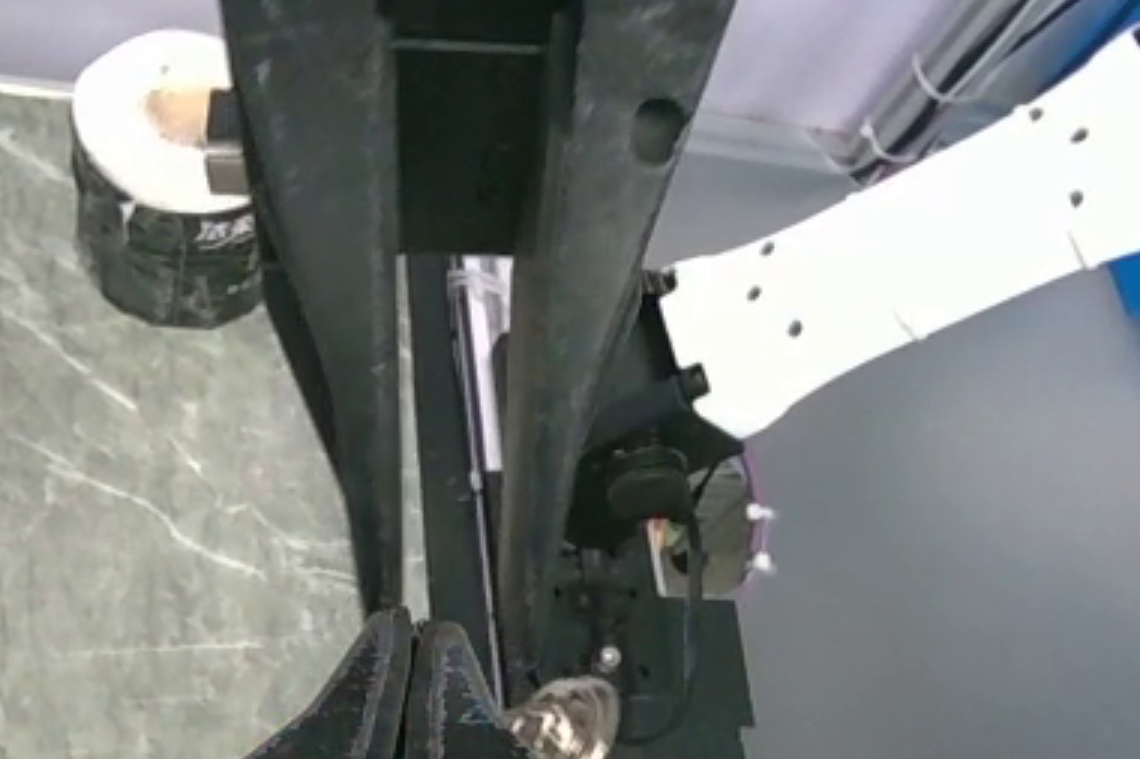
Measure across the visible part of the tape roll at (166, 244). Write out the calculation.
Actual size ≈ 13.2 cm
Edge pixels: (133, 39), (183, 325)
Size in the image = sqrt((183 - 133)^2 + (325 - 39)^2) = 290 px
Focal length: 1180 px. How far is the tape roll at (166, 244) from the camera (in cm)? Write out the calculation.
Depth = focal length * actual size / size in the image = 1180 * 13.2 / 290 = 53.7 cm
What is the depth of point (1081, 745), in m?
0.623
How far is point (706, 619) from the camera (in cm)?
59.0
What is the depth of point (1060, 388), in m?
0.740
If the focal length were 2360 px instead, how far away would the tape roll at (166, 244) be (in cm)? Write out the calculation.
Depth = focal length * actual size / size in the image = 2360 * 13.2 / 290 = 107.4 cm
